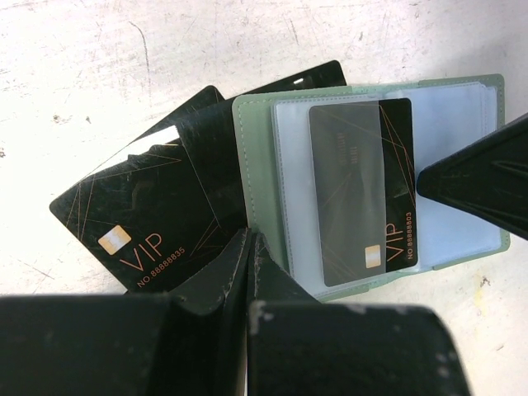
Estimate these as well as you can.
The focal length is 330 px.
Lengthwise, the black credit card seen at [361, 140] comes in at around 8.5 centimetres.
The real-world distance between the black credit card seen at [361, 140] and the sage-green card holder seen at [261, 160] is approximately 4.9 centimetres.
The sage-green card holder seen at [261, 160] is at a depth of 14.7 centimetres.
